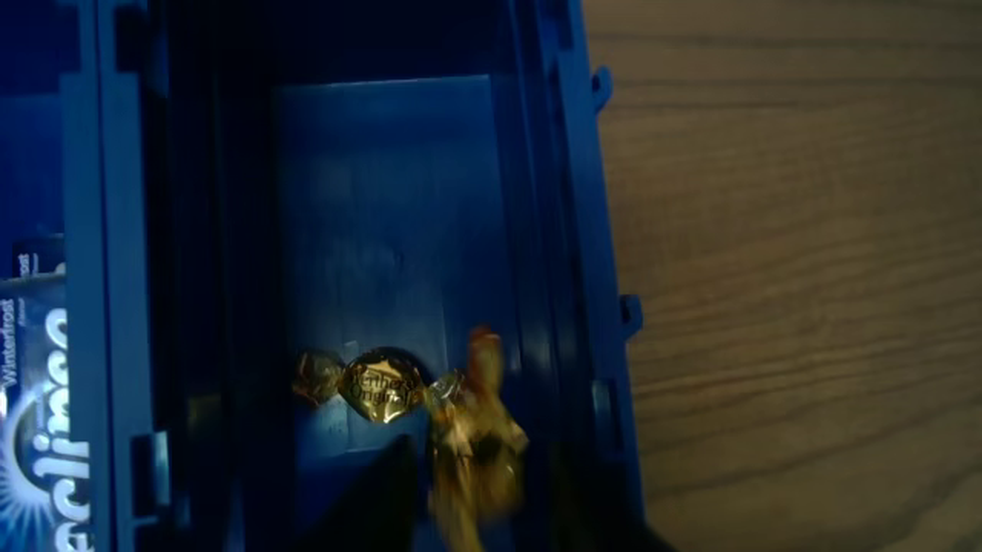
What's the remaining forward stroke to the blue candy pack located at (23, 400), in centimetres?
2 cm
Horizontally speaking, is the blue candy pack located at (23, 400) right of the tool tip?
no
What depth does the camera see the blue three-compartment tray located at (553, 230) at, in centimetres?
12 cm
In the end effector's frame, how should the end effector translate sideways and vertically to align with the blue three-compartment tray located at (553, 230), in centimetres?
right: 1 cm, then up: 3 cm
